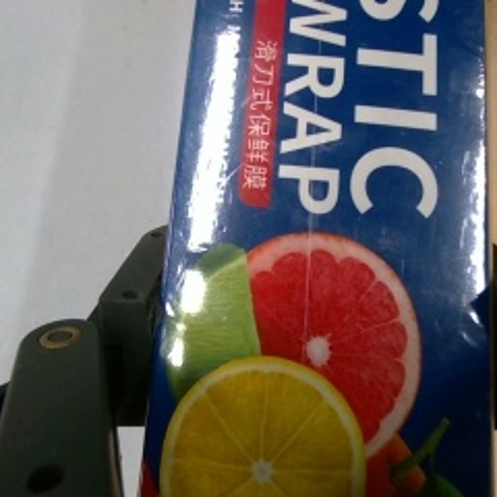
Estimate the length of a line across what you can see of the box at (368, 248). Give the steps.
Physical span ≈ 5.6 cm
Endpoints: (168, 248), (487, 248)
Span in the image = 487 − 168 = 319 px
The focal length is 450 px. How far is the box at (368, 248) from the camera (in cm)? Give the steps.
Depth = focal length × physical span / span in the image = 450 × 5.6 / 319 = 7.9 cm
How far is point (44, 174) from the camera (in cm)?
16.3
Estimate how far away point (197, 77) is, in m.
0.085
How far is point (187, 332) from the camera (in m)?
0.075
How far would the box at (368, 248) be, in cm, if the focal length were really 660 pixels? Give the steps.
Depth = focal length × physical span / span in the image = 660 × 5.6 / 319 = 11.6 cm
